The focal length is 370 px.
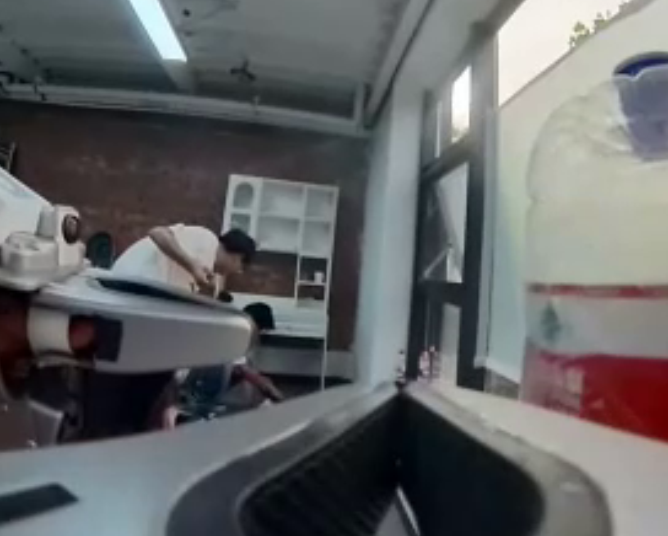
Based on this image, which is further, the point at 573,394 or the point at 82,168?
the point at 82,168

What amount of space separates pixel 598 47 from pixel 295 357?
339.2 centimetres

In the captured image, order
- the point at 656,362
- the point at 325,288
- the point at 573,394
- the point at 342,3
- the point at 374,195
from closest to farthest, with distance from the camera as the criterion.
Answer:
the point at 656,362 < the point at 573,394 < the point at 342,3 < the point at 374,195 < the point at 325,288

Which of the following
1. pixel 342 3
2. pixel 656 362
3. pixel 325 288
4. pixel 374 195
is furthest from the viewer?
pixel 325 288

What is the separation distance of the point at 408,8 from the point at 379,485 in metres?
2.383

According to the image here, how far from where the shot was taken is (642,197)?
166 mm

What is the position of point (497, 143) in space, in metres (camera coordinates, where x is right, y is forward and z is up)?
(0.813, 1.665, 0.615)

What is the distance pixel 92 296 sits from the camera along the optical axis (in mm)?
163

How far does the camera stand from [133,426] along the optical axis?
21.6 cm

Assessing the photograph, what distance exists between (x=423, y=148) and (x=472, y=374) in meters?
1.723

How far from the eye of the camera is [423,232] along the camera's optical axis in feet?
8.551

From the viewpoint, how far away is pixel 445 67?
2280 millimetres

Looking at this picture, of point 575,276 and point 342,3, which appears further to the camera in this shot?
point 342,3

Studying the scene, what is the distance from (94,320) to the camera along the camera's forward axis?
6.16 inches

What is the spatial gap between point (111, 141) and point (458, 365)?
385.8 cm

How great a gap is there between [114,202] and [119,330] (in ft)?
13.401

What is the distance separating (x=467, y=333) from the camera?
172.5 cm

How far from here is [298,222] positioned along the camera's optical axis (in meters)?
3.498

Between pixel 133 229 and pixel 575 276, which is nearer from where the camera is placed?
pixel 575 276

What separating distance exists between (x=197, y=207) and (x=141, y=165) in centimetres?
76.6

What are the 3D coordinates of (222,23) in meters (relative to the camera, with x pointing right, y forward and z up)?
(-0.943, 2.504, 1.838)

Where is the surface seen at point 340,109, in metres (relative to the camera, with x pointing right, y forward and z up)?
(0.025, 3.566, 1.601)

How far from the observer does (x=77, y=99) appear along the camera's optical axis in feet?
10.783
